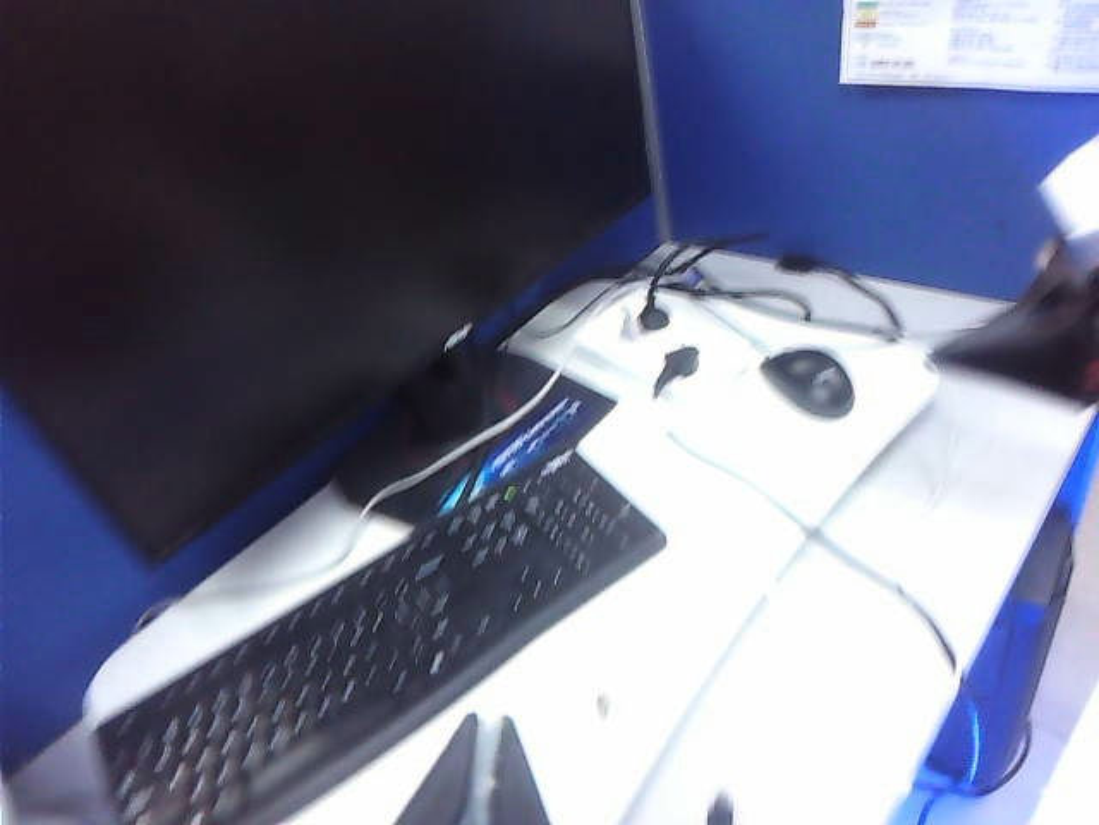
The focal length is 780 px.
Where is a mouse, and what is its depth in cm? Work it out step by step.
Position in the image: (807, 382)
Edges: (784, 352), (844, 413)
Size in the image = sqrt((844 - 784)^2 + (413 - 352)^2) = 86 px
True size ≈ 8.5 cm
Distance from the camera = focal length * true size / size in the image = 780 * 8.5 / 86 = 77.1 cm
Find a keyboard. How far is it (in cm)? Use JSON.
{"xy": [378, 635], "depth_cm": 60.6}
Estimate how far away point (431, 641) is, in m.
0.595
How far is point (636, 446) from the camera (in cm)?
75.1
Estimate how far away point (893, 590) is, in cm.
60.5
